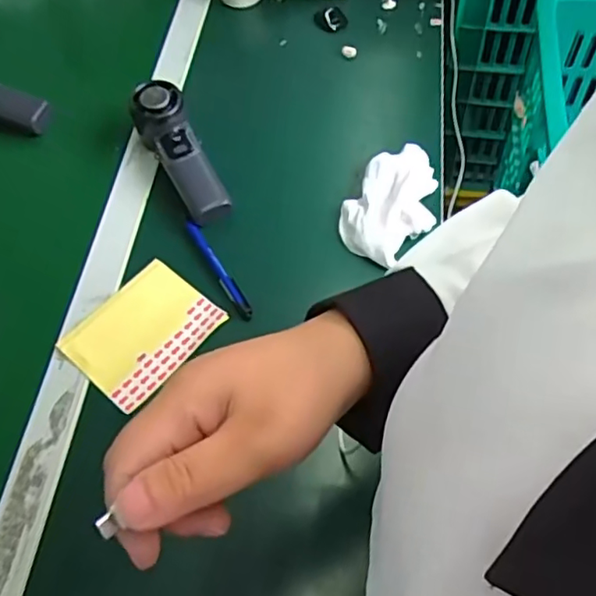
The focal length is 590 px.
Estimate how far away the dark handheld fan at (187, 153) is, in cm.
60.8
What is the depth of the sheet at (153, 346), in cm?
53.0
